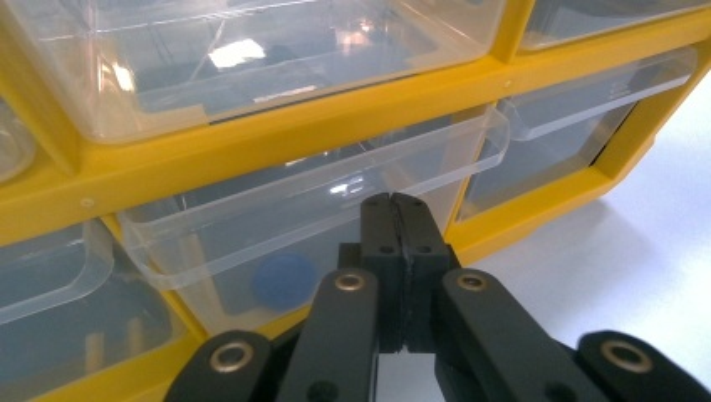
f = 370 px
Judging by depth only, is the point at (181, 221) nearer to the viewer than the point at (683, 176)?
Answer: yes
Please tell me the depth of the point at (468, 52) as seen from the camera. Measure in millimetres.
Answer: 113 millimetres
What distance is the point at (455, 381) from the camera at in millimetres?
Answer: 69 millimetres
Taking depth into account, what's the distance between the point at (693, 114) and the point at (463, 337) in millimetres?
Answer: 385 millimetres
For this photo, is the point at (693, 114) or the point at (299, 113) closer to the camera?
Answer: the point at (299, 113)
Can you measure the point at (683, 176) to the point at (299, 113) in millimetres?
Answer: 302 millimetres
